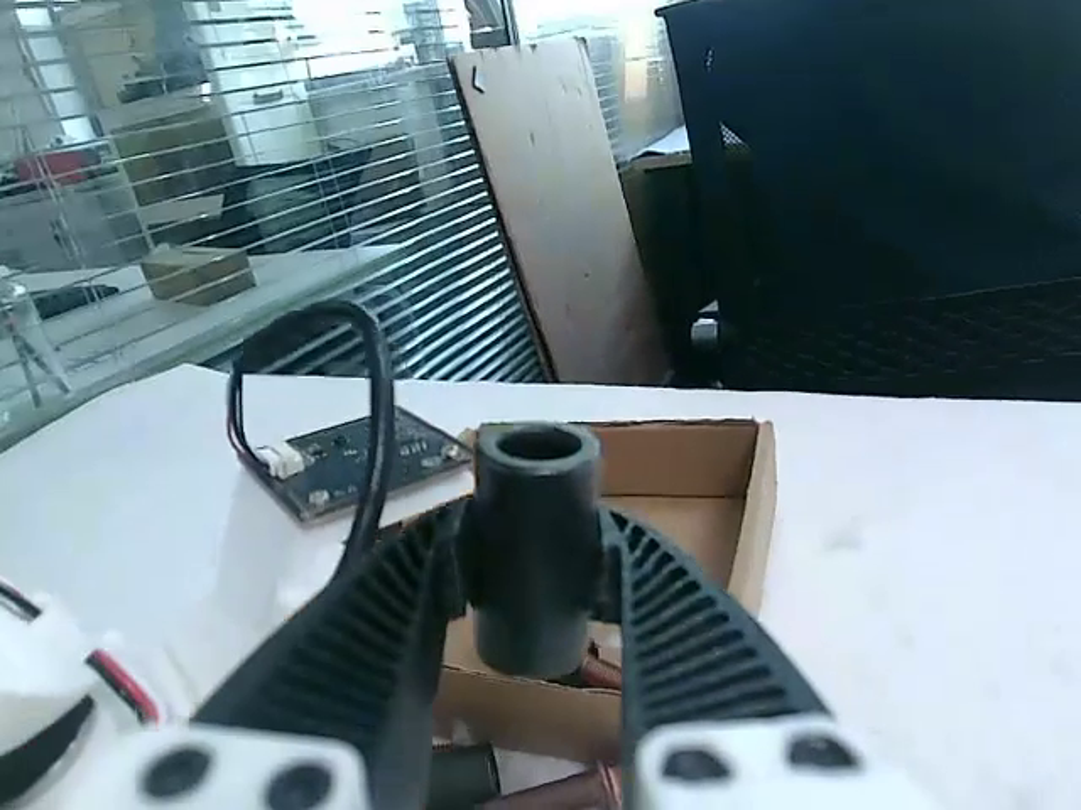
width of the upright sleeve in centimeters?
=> Roughly 2.2 cm.
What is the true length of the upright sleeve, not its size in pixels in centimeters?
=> Roughly 4.1 cm.
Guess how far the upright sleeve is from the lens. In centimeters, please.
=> Roughly 11.0 cm.
